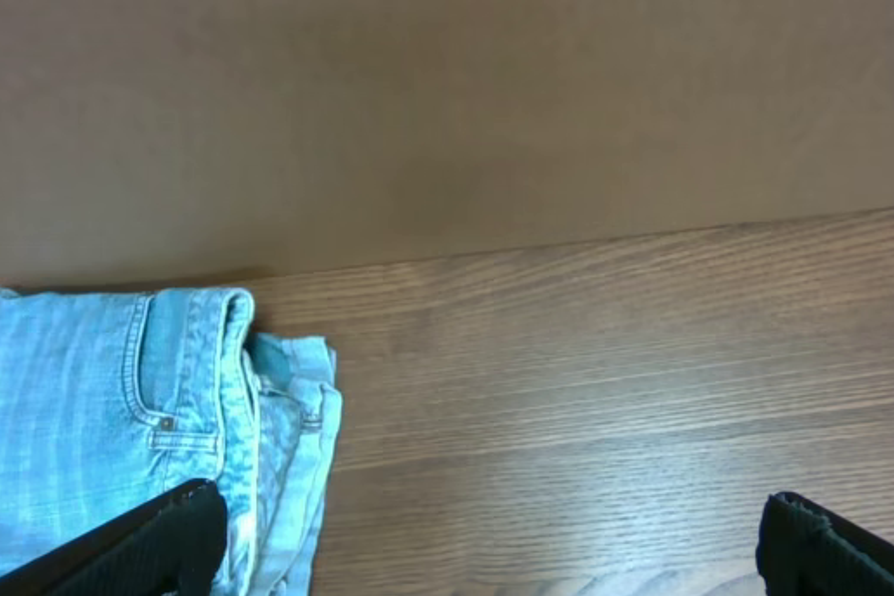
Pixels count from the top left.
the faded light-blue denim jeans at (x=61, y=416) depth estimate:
39.1 cm
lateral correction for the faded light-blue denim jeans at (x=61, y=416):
left
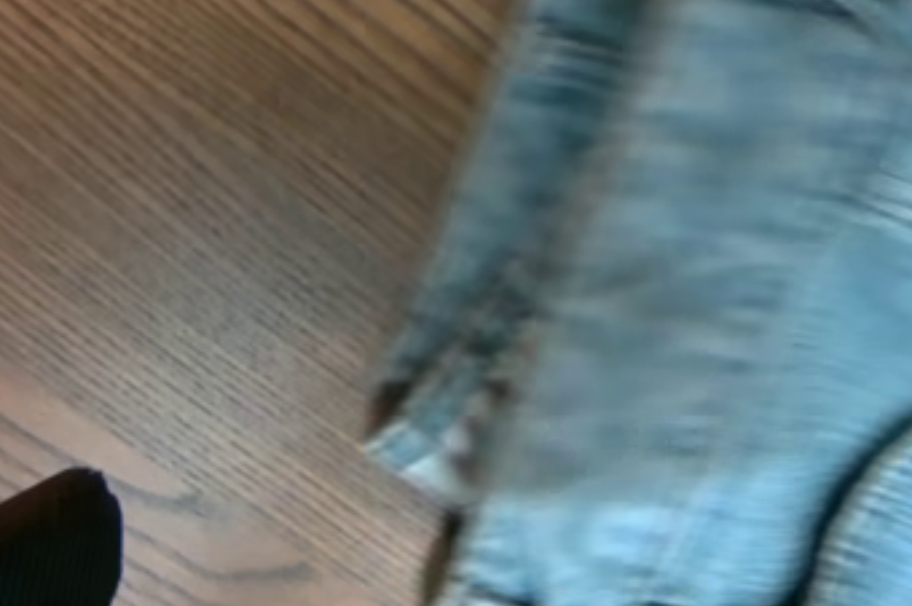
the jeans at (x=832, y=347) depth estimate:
23.9 cm
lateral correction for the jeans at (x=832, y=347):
right
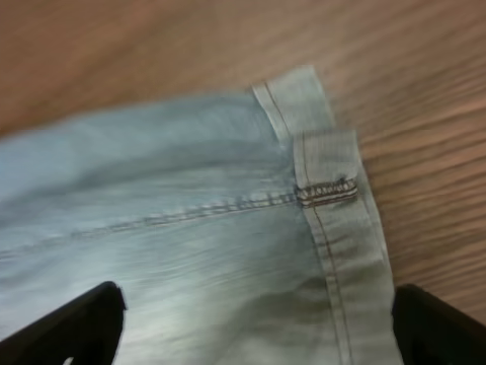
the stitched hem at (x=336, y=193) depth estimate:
20.0 cm
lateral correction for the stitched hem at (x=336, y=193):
right
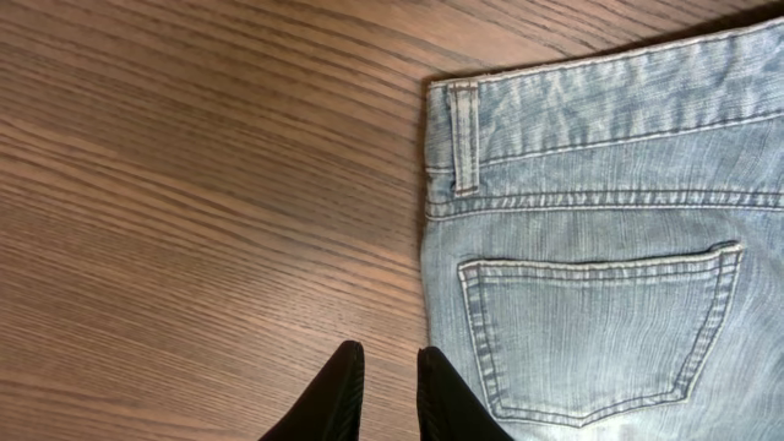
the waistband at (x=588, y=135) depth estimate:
19.6 cm
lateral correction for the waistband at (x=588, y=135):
right
